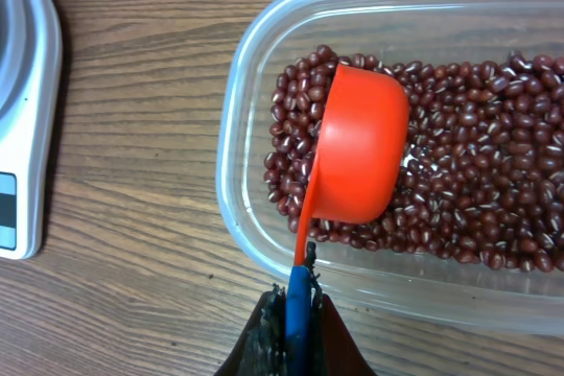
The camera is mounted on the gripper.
<question>Give the lateral move that would center the gripper on the orange scoop located at <360, 146>. In inches, please.</question>
<answer>Probably 0.7 inches right.</answer>
<question>Relative to the claw's center line in the wrist camera, how far up or down is the orange scoop located at <360, 146>? In inches, please.</question>
<answer>Just 1.4 inches up.</answer>
<question>Tell me the along-axis distance from the gripper's tips to the orange scoop located at <360, 146>. In inches, please.</question>
<answer>1.5 inches or so.</answer>
